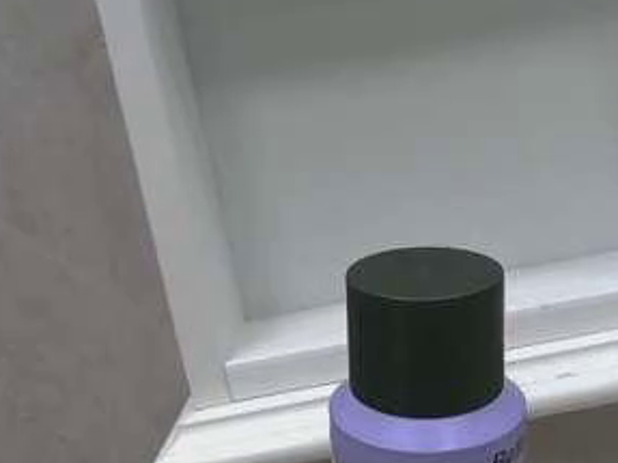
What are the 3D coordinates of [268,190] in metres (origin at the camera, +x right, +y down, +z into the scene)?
(-0.021, -0.021, 0.457)

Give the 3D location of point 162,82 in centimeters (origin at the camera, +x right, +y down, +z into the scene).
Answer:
(-6.1, -6.2, 37.2)

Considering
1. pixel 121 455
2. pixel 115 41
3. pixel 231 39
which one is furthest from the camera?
pixel 121 455

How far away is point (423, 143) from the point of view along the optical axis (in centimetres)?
45.4

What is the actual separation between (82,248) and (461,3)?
24.1 cm

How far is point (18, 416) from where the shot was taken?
0.49m

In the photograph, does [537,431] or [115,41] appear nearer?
[115,41]

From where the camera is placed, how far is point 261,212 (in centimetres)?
45.8

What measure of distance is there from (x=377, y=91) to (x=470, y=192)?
0.07m

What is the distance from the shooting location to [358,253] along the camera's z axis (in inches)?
18.12

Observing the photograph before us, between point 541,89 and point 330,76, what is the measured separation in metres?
0.11

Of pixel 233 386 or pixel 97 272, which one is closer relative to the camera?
pixel 233 386

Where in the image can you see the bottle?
(431, 442)

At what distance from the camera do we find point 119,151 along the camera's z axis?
46.8 centimetres

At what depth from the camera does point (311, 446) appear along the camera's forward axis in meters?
0.35

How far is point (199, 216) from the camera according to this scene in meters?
0.39

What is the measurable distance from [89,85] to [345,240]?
6.17 inches

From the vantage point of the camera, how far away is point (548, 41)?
17.55 inches
